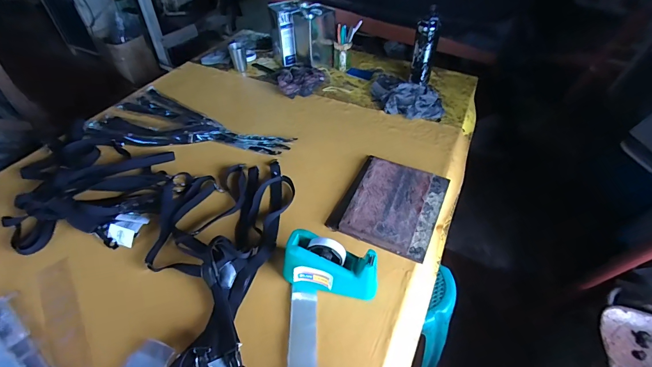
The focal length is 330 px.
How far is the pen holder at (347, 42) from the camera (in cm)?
137.5
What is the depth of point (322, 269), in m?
0.65
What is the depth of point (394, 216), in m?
0.86
